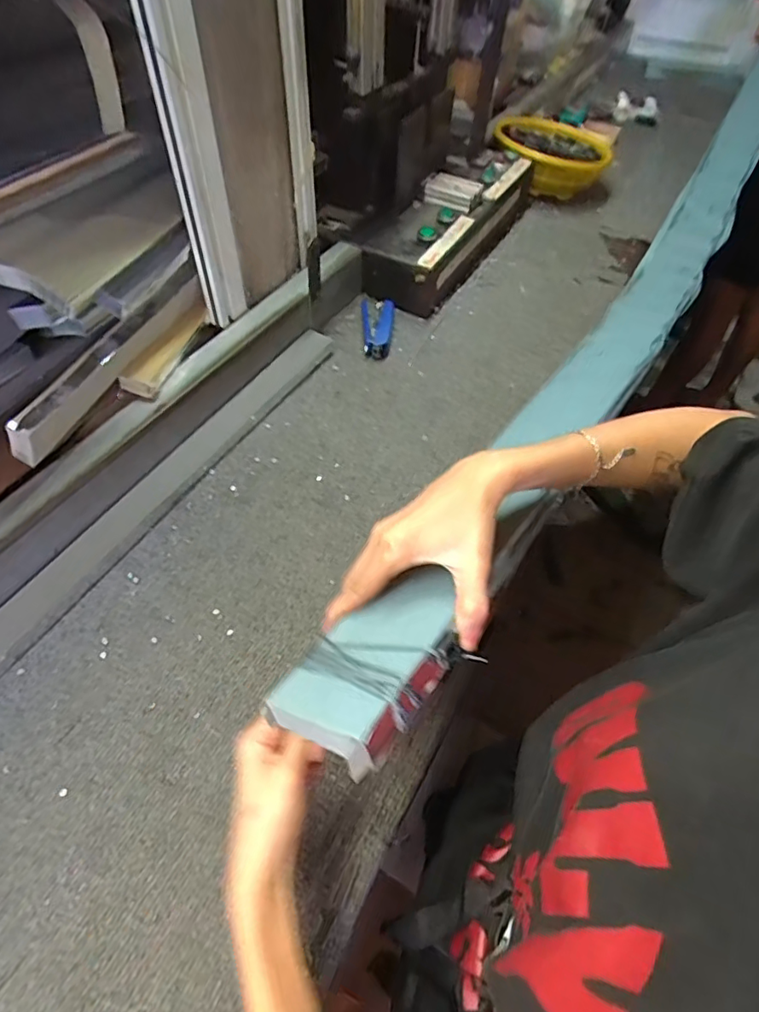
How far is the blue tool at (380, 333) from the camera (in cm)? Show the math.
Edge pixels: (382, 301), (377, 360)
True span parallel to the image plane ≈ 8.7 cm
Span in pixels = √((382 − 377)² + (360 − 301)²) = 59 px
Focal length ≈ 540 px
Distance = focal length × true span / span in pixels = 540 × 8.7 / 59 = 79.6 cm
